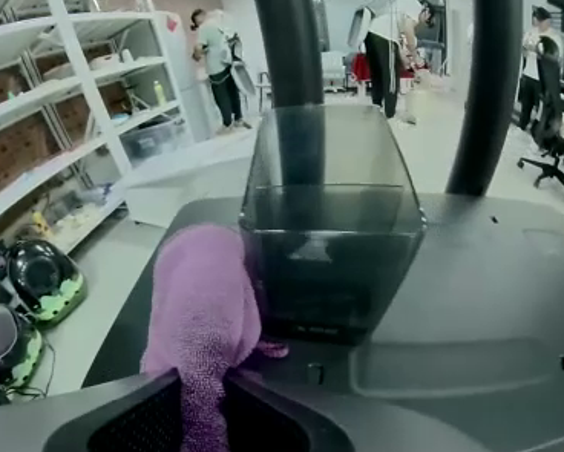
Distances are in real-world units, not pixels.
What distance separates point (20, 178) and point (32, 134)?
777mm

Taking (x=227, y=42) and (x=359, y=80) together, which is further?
(x=359, y=80)

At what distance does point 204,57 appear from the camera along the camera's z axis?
2.378 metres

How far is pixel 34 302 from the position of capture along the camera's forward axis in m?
0.609

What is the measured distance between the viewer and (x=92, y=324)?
746mm

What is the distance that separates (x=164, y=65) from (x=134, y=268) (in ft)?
6.389

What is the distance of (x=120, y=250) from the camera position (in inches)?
45.87

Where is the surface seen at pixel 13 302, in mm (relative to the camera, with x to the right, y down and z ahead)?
(-1310, 359, 609)

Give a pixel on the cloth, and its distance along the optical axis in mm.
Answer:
(201, 319), 90 mm

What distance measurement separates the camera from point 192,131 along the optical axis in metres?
2.298

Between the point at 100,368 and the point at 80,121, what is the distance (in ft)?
7.816

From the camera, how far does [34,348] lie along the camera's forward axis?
1.669 ft

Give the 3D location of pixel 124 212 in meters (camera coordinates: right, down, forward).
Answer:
(-1.216, -0.140, 1.550)

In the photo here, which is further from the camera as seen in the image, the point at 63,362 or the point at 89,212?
the point at 89,212

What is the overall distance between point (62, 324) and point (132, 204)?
81.5 cm

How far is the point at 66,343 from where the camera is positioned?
648 millimetres

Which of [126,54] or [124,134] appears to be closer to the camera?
[126,54]

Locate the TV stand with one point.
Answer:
[518, 307]

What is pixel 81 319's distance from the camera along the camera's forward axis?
0.761 m
